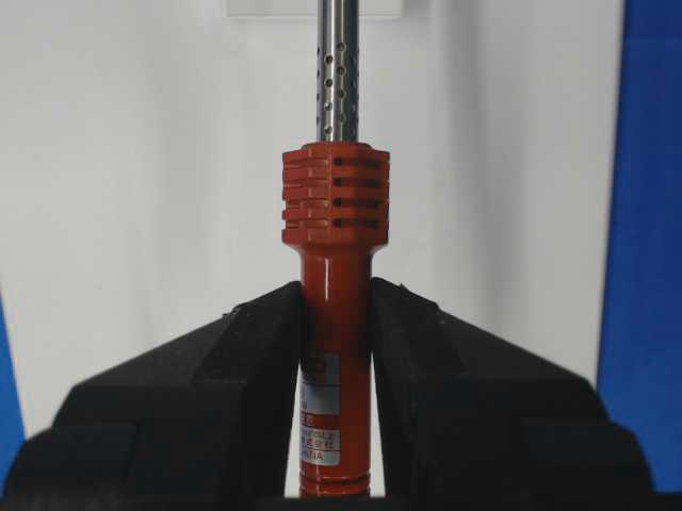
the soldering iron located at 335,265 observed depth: 15cm.
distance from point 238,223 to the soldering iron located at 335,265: 11cm.
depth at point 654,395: 30cm.
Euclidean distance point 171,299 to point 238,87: 8cm.
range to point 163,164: 25cm.
